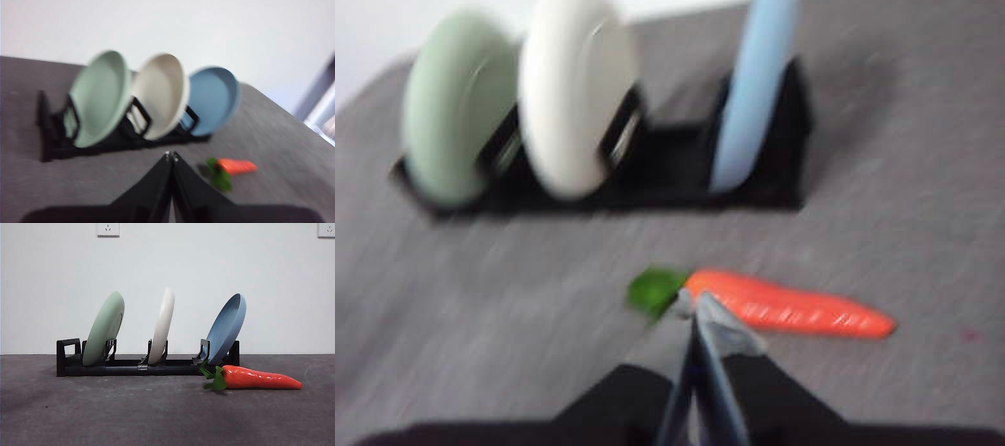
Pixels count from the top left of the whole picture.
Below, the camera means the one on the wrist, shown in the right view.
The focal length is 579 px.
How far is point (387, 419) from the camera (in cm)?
45.0
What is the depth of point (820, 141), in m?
0.532
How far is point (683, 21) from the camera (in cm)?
79.4
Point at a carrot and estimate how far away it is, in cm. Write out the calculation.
Pixel: (789, 305)
Edge pixels: (685, 287), (891, 333)
Size in the image = sqrt((891 - 685)^2 + (333 - 287)^2) = 211 px
Actual size: about 13.9 cm
Depth = focal length * actual size / size in the image = 579 * 13.9 / 211 = 38.1 cm
